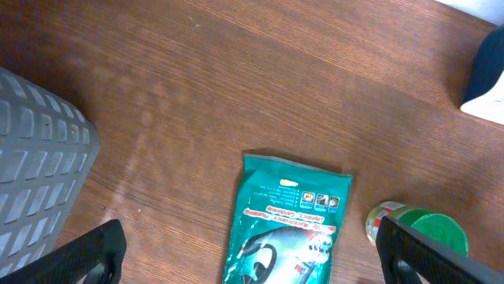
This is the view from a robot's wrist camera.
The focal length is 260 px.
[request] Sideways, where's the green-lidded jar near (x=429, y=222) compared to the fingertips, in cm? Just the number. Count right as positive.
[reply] 17.9
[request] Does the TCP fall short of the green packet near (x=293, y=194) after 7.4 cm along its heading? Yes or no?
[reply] Yes
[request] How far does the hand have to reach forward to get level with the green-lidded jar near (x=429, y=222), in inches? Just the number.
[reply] 4.9
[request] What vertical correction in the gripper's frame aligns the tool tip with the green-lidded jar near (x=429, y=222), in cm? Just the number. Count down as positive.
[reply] 11.3
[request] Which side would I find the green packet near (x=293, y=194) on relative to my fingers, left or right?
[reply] right
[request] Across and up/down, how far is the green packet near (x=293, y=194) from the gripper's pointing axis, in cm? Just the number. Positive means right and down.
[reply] (5.0, 12.2)
